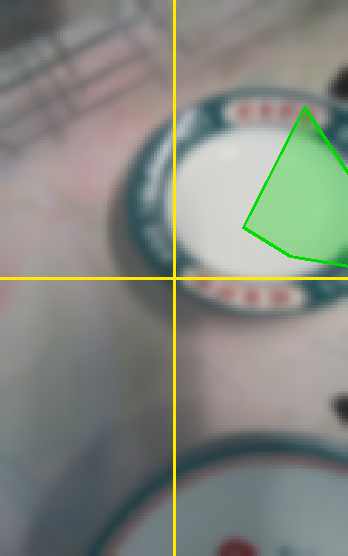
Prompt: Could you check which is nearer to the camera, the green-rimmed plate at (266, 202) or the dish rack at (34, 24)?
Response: the dish rack

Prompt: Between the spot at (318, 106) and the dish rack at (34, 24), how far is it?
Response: ~7.4 inches

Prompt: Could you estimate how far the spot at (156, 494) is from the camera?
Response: ~5.9 inches

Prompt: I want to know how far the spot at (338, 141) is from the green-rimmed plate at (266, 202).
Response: ~2.6 inches

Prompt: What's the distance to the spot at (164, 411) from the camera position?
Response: ~8.0 inches

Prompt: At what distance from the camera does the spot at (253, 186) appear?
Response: ~9.2 inches

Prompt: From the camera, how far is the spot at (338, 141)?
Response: ~8.5 inches

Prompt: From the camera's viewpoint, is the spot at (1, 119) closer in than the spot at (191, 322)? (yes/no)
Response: no

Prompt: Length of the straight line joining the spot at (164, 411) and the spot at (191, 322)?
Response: ~2.3 inches

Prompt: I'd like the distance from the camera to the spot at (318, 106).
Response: ~8.6 inches

